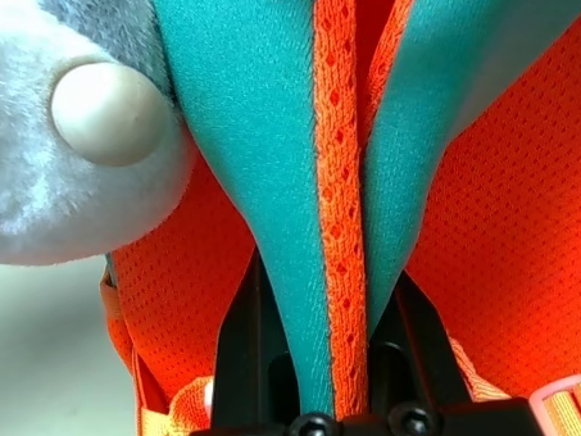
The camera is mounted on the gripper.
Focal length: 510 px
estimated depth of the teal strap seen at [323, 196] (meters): 0.074
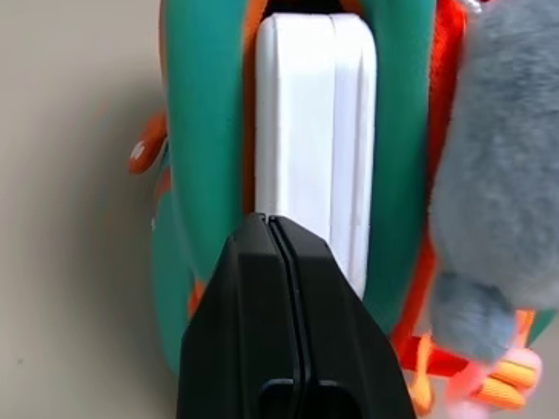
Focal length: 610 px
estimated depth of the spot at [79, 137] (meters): 0.395
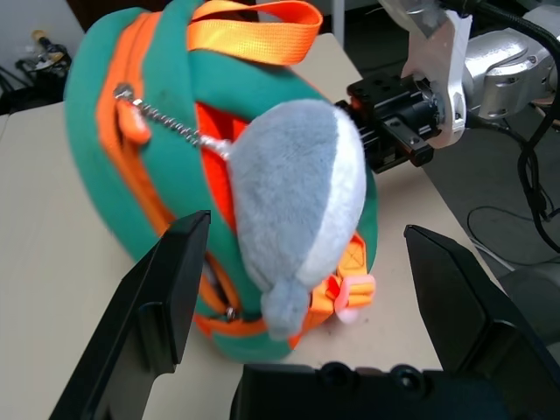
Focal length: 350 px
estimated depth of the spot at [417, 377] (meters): 0.061
